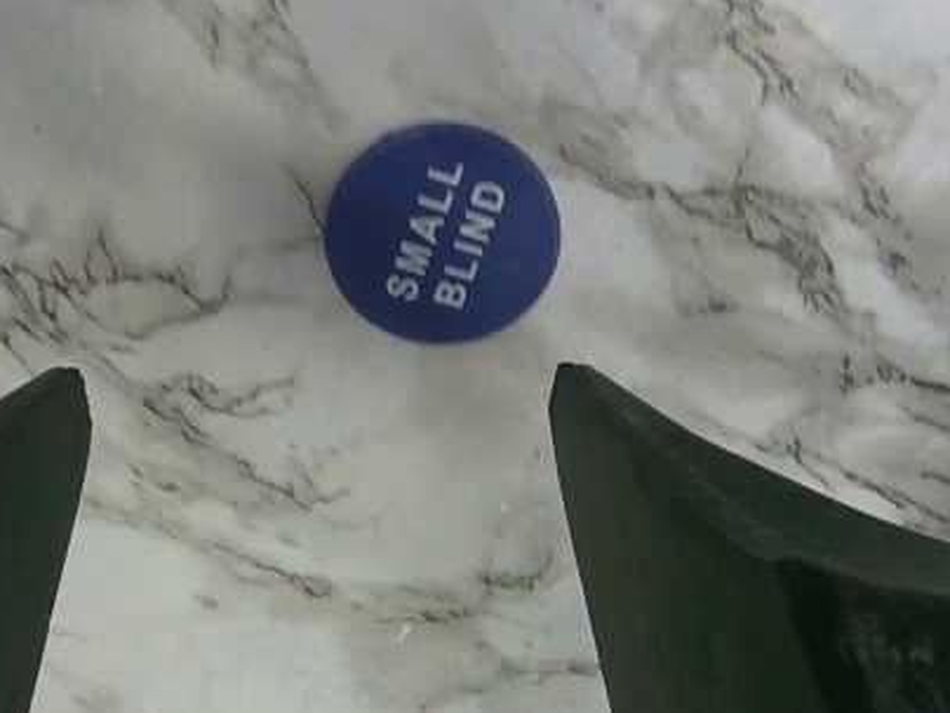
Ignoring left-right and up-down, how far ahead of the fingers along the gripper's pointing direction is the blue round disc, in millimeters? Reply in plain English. I'd say 45 mm.
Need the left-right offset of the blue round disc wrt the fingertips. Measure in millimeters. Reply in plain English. Best guess: 23 mm to the right.
